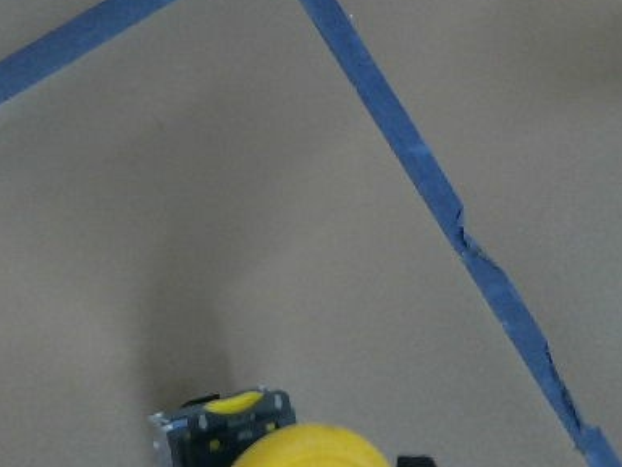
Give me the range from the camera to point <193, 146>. about 0.217 meters
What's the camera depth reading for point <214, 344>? about 0.218 meters
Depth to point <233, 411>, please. about 0.190 meters
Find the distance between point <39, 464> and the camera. about 0.206 meters
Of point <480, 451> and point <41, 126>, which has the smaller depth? point <41, 126>
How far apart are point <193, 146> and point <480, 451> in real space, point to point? about 0.129 meters
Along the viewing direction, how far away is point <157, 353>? about 0.214 meters
